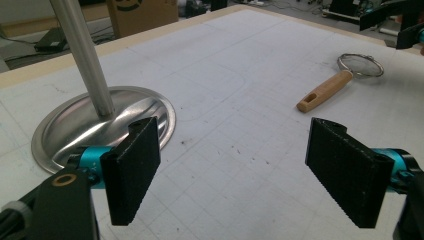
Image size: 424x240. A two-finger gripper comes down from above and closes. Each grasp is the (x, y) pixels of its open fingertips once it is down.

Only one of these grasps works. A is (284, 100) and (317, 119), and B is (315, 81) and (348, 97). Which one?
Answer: B

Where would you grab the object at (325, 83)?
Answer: [[311, 86], [339, 101]]

